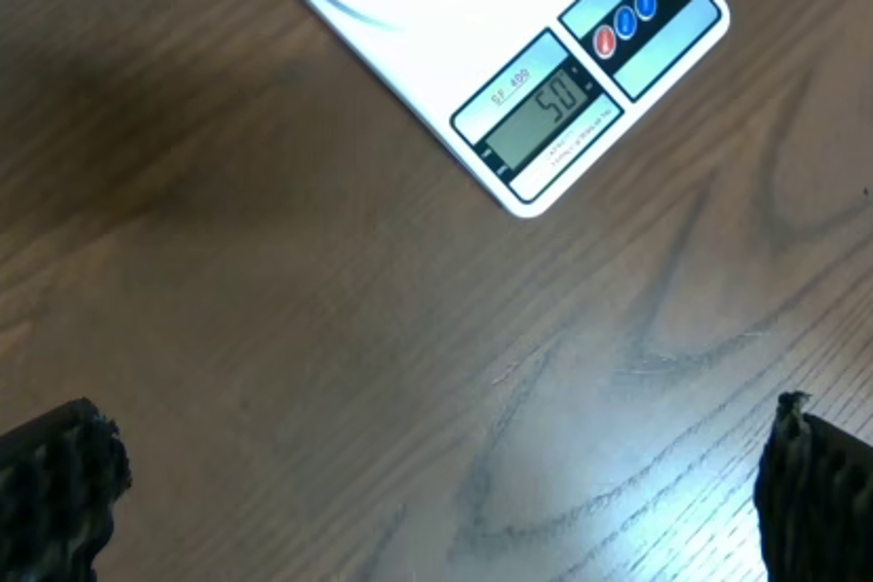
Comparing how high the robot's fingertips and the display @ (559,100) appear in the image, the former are lower.
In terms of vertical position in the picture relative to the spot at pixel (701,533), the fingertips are further up.
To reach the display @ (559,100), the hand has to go right.
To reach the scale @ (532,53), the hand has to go right.
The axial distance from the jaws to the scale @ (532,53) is 26 cm.
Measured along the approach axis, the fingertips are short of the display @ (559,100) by 25 cm.
